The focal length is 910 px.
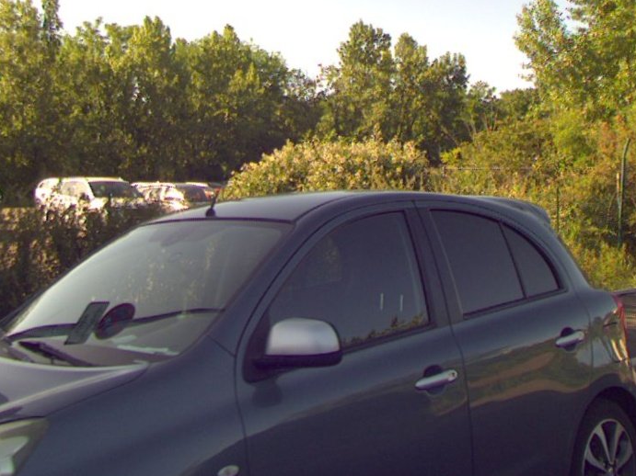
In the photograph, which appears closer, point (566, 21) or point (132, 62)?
point (566, 21)

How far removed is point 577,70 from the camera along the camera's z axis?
3624 centimetres

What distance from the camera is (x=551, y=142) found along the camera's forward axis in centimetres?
2831

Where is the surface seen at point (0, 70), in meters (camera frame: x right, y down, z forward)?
(-26.68, -13.54, 73.63)

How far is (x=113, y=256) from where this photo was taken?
392 centimetres

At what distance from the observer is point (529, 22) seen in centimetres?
3620

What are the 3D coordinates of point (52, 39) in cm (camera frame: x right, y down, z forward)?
(-2210, -1593, 7331)

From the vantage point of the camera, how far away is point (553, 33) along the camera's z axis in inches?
1434

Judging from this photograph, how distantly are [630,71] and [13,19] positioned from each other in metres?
52.3

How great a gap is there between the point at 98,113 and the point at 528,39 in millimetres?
49151

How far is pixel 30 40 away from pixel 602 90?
47.6 metres

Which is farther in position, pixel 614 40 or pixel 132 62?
pixel 132 62

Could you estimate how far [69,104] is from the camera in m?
75.9

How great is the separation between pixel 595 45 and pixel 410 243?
35.0 m

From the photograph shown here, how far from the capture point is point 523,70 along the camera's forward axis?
3718 centimetres

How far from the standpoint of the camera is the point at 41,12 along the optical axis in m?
75.7

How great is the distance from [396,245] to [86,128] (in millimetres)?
76241

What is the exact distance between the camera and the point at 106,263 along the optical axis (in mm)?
3801

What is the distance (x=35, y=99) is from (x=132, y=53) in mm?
10315

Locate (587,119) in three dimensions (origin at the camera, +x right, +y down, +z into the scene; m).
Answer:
(8.49, -3.70, 29.72)
